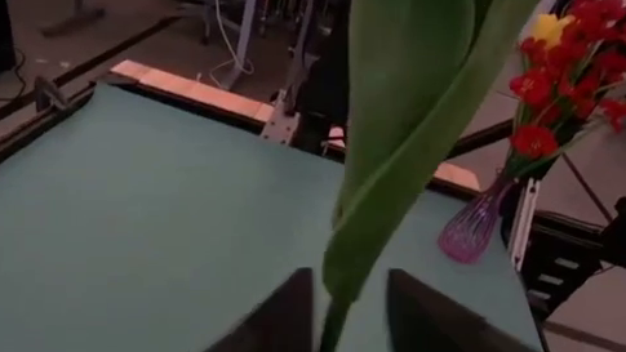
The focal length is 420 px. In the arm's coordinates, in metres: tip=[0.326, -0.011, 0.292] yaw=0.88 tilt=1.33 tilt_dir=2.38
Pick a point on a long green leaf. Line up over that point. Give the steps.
Long green leaf: at (411, 101)
Spot straight below the gripper: (355, 292)
Error right in the image ≈ -0.007 m (measured parallel to the ground, though from here the point appears right of the landing spot)
Error up in the image ≈ 0.001 m
Image right, in the arm's axes = (cos(yaw), sin(yaw)) = (cos(0.88), sin(0.88)) = (0.637, 0.771)
Image up, in the arm's axes = (-sin(yaw), cos(yaw)) = (-0.771, 0.637)
Move = error right × image right + error up × image up = -0.007 × (0.637, 0.771) + 0.001 × (-0.771, 0.637) = (-0.005, -0.005) m
Target = tip + move = (0.326, -0.011) + (-0.005, -0.005) = (0.321, -0.016) m
Length of the move = √((-0.005)² + (-0.005)²) = 0.007 m
Lined up already (within 0.02 m)? 0.007 < 0.02, so yes
